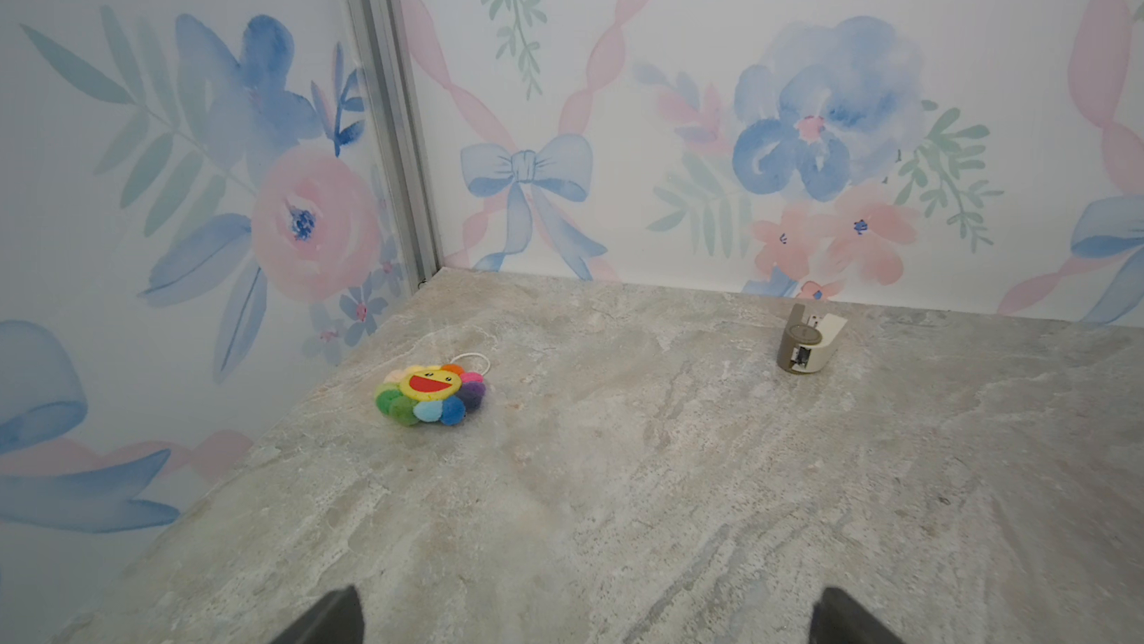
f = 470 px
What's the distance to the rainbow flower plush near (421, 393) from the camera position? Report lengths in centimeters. Estimated at 30.7 centimeters.
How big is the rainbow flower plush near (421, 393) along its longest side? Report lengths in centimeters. 6.9 centimeters or so.
